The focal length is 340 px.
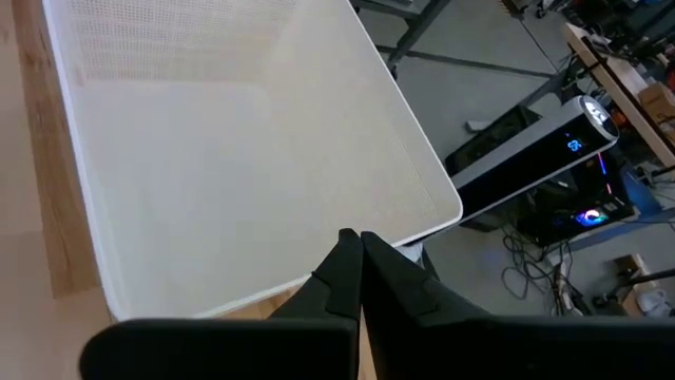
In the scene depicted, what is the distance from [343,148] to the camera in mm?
441

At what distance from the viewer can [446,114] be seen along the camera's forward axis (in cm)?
231.3

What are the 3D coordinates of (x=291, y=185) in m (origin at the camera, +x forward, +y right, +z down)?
(0.489, -0.064, -0.008)

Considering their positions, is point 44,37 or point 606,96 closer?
point 44,37

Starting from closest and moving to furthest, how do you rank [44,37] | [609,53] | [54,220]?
[54,220] → [44,37] → [609,53]

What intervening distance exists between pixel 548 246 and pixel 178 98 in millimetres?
2354

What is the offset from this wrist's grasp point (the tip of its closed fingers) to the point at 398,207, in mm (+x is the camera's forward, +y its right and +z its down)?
(281, 60, 1)

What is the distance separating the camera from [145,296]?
34.9 centimetres

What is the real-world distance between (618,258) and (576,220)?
107.2 centimetres

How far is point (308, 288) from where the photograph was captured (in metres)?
0.068

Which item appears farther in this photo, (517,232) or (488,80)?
(488,80)

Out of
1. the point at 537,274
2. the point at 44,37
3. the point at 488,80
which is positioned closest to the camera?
the point at 44,37

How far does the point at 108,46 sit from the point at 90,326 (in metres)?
0.302

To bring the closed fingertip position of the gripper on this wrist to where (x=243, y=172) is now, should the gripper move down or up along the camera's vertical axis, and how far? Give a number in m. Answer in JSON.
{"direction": "up", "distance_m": 0.043}

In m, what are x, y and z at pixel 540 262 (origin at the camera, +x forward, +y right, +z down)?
(2.072, 1.246, 0.437)

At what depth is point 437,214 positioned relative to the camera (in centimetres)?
35.5

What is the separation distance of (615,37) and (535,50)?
232.2 cm

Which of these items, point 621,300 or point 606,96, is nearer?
point 606,96

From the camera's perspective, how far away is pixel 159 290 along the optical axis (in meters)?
0.358

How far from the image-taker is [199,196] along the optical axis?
421mm

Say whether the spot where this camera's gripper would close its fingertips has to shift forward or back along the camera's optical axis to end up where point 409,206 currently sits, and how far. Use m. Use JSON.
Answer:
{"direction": "forward", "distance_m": 0.269}

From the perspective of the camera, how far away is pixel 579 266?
2.265m

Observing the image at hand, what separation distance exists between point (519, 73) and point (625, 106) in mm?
1997

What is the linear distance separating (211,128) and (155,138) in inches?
2.88

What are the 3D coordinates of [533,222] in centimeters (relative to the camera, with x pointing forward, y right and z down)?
(211.2, 122.2, 19.6)

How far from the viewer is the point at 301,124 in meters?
0.493

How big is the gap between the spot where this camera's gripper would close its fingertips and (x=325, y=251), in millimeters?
359
